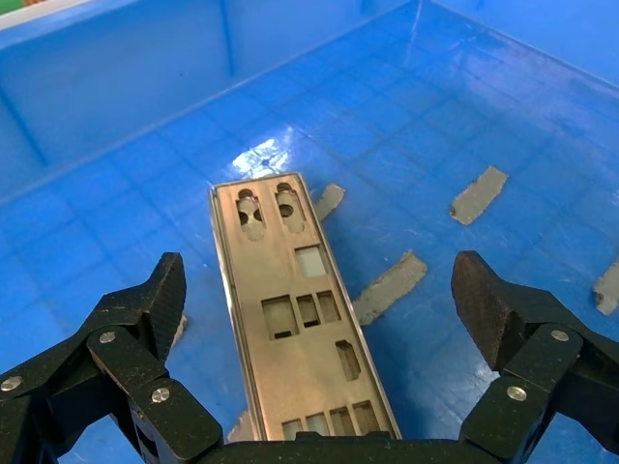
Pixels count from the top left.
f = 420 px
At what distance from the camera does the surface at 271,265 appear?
It's 7.0 in away.
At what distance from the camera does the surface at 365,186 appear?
It's 9.2 in away.
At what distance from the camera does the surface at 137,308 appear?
It's 4.7 in away.
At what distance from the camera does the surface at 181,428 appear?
It's 3.0 in away.
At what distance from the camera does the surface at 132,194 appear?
It's 8.6 in away.
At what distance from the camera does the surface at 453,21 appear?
It's 13.1 in away.
